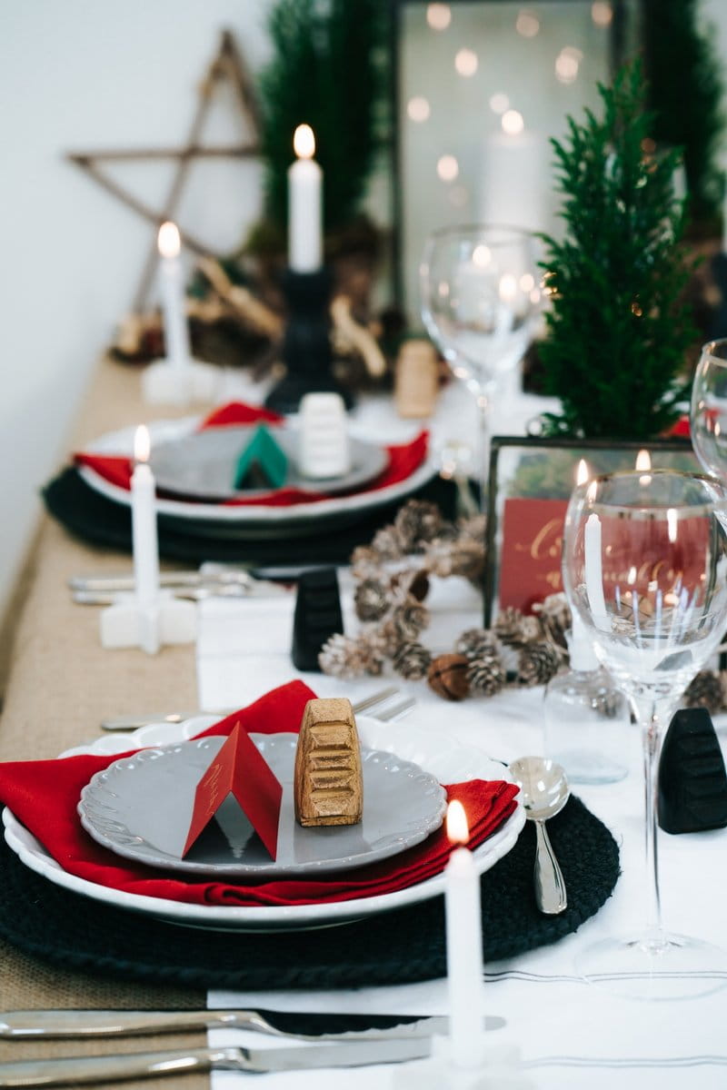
Width of the crystal wine glass seen at (481, 309) please. Answer in metres. Answer: 0.10m
How long is the black woven placemat seen at (224, 549) from one end to the other? Answer in metres. Answer: 0.34m
Give an estimate of the overall length of the grey stoneware plate seen at (233, 841). Answer in metres. Answer: 0.21m
Along its longest axis, how long is the white taper candle seen at (463, 945)? Answer in metres. Answer: 0.13m
